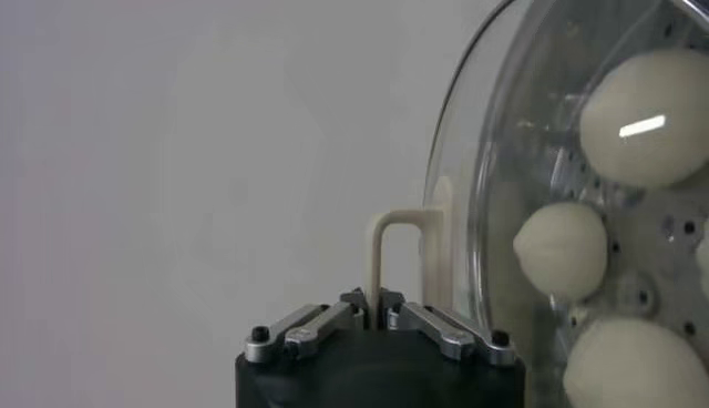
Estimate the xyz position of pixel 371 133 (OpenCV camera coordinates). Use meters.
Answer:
(0.023, -0.105, 0.532)

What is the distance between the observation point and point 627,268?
22.8 cm

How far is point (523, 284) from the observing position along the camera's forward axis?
27.8 centimetres

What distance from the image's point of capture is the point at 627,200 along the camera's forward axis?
231 mm

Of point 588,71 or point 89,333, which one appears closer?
point 588,71

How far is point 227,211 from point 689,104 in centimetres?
47.2

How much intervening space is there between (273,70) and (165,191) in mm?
231

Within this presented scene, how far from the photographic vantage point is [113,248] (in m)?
0.482

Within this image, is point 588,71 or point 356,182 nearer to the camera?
point 588,71

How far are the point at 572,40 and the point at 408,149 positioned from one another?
11.56 inches

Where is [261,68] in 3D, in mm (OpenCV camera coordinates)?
(-139, -203, 537)

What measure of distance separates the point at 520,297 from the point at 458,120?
0.329m

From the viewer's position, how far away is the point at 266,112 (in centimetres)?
52.6

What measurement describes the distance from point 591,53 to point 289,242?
387 mm

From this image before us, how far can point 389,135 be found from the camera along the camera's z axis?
20.99 inches

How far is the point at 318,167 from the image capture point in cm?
51.8

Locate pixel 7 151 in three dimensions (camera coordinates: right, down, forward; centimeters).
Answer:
(-47.0, -7.3, 48.7)

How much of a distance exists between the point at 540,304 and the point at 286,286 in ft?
1.045

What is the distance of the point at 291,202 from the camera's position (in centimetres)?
50.7

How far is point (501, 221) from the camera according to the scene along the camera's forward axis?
0.284 meters

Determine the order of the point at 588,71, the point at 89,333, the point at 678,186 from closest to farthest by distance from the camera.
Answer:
the point at 678,186
the point at 588,71
the point at 89,333

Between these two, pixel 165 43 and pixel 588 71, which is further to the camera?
pixel 165 43

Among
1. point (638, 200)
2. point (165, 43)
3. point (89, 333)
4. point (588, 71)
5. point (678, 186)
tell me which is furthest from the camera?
point (165, 43)
